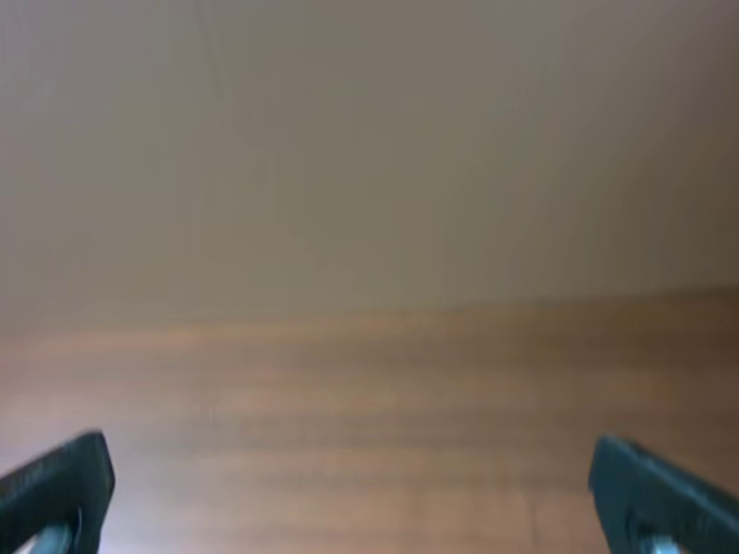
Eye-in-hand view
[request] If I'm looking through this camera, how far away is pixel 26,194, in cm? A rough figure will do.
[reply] About 65 cm
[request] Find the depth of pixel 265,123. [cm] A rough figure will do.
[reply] About 58 cm
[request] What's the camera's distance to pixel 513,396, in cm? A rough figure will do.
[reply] About 57 cm
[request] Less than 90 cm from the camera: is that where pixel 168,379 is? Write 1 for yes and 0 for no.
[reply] 1
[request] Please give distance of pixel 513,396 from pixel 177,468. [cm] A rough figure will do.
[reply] About 39 cm
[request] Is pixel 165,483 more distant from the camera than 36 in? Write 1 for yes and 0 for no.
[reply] 0
